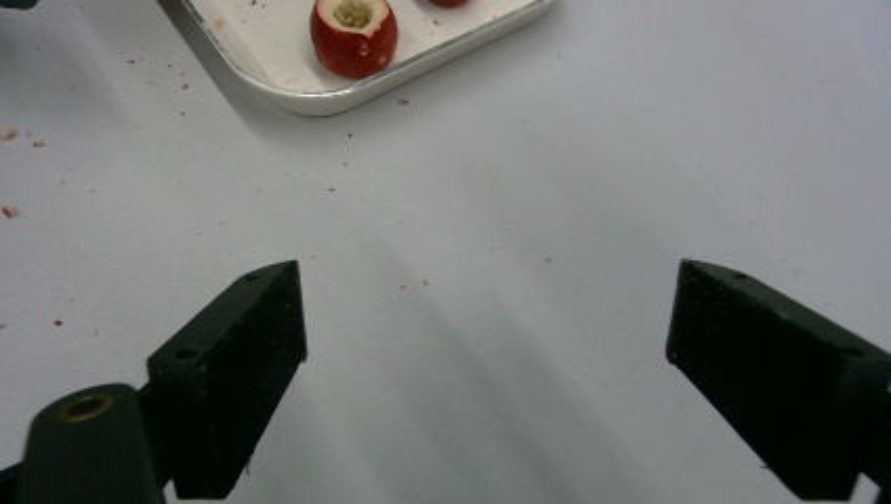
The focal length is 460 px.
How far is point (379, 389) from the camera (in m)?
0.13
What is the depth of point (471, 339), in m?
0.14
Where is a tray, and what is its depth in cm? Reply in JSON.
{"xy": [255, 30], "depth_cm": 17.2}
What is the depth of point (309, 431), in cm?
12.5
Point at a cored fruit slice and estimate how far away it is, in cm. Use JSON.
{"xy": [354, 30], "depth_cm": 15.2}
